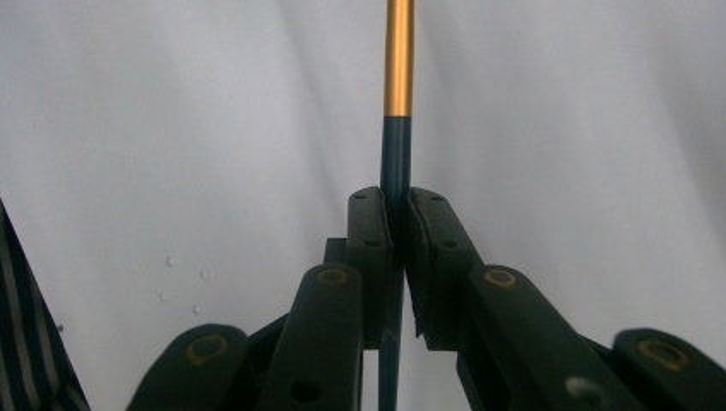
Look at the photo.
Query: How far away from the viewer does pixel (351, 35) sit? Use inches. Answer in a sentence.
Result: It's roughly 5.9 in from the lens.
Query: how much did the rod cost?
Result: Can't tell the rod's price from a photo.
Query: For the log: distance between the striped sleeve at (26, 341) and the white table at (598, 129)? Use inches. Tell me briefly.
Result: About 9.8 in, straight-line.
Query: Find the depth of the white table at (598, 129). Use inches. Tell me briefly.
Result: Depth: 5.9 in.
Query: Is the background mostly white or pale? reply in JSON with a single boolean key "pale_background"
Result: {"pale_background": true}
Query: How far is pixel (175, 79) from me, looking through this camera? Use inches. Tell me briefly.
Result: Roughly 5.9 in from the viewpoint.
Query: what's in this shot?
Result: A black two-finger gripper is closed around a thin dark blue and gold rod in front of a white, slightly wrinkled surface, with some dark striped material at the left edge.
